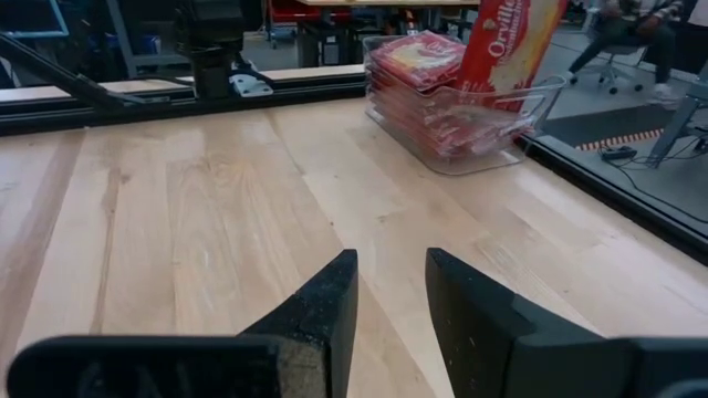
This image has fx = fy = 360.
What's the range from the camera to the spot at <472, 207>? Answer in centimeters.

About 37.9 centimeters

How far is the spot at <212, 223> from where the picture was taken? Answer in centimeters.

About 33.4 centimeters

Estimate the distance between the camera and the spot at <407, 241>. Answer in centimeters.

About 32.9 centimeters

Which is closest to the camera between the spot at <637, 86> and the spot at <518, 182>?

The spot at <518, 182>

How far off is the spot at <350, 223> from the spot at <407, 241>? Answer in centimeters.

About 5.7 centimeters

